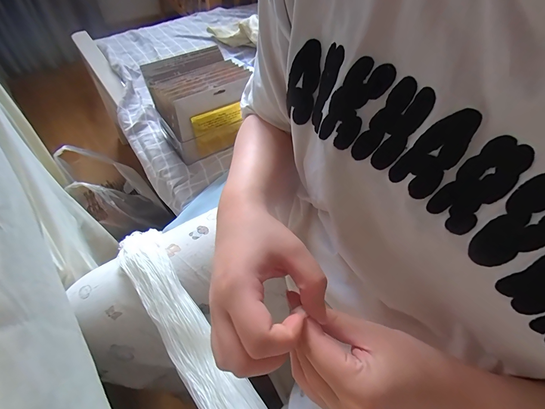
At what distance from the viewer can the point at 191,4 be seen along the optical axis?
1.371 metres

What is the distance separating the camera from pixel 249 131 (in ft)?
1.247

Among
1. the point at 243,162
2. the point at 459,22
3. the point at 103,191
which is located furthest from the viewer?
the point at 103,191

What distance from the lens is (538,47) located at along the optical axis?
151 millimetres

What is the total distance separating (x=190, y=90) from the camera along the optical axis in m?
0.587

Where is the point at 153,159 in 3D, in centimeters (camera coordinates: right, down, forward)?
(-27.0, -10.2, 66.6)

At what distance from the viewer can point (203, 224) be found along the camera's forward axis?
408mm

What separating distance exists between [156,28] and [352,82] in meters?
1.090

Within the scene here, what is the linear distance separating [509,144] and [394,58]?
0.090m

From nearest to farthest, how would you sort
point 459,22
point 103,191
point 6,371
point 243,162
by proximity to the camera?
point 6,371, point 459,22, point 243,162, point 103,191

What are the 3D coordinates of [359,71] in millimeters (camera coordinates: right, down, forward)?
(63, -96, 212)

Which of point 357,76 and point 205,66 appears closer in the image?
point 357,76

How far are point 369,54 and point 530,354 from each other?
0.782 ft

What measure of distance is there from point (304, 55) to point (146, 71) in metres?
0.508

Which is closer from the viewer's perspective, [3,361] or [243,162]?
[3,361]

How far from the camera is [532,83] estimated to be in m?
0.155

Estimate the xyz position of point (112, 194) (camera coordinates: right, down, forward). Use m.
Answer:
(-0.413, -0.025, 0.760)

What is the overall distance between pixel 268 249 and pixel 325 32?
0.566 feet

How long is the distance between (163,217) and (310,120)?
2.482ft

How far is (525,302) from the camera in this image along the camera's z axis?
18.4 cm

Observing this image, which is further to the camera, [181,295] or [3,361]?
[181,295]

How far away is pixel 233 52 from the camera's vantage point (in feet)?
3.217

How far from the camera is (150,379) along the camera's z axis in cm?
38.6
